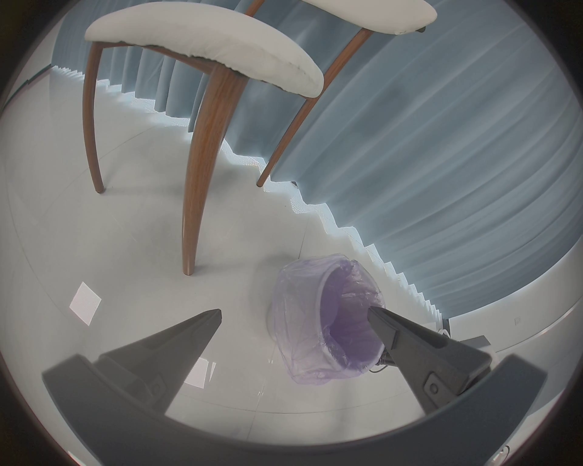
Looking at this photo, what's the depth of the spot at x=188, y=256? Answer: 27.3 cm
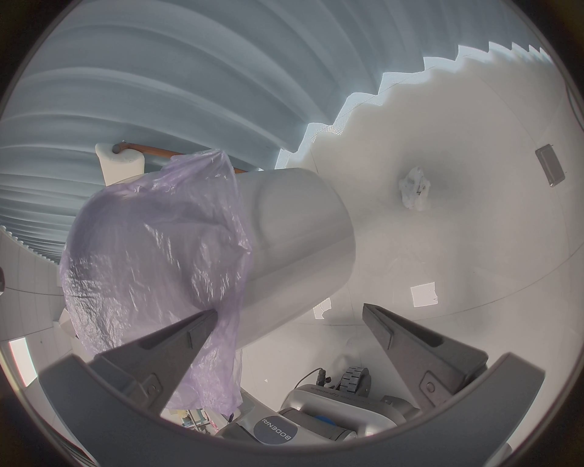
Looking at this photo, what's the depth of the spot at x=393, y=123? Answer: 42.3 cm
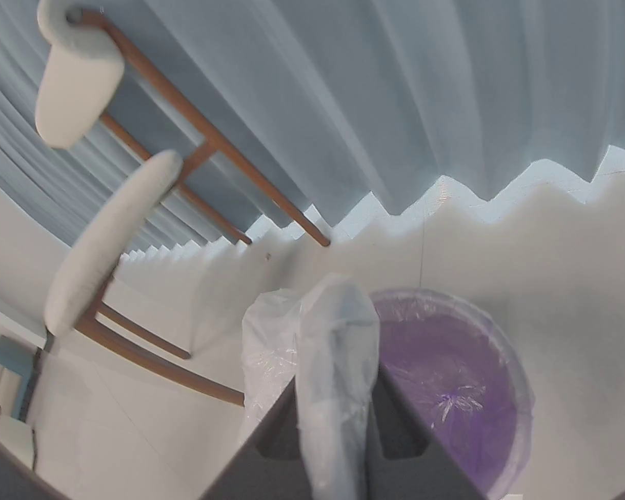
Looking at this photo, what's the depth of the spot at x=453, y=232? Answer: 51.8 cm
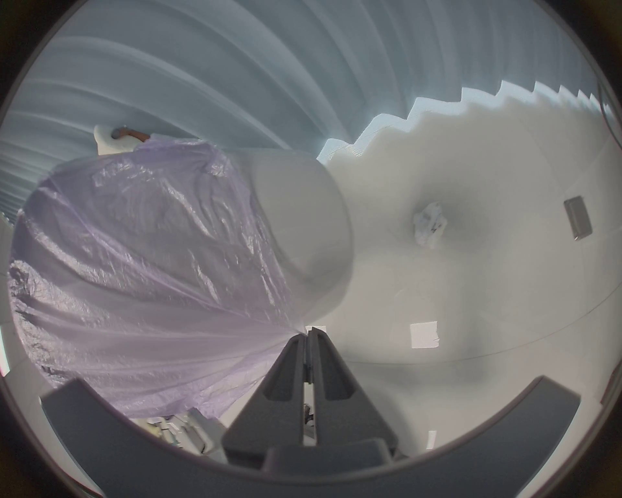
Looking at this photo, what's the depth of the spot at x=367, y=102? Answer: 46.2 cm
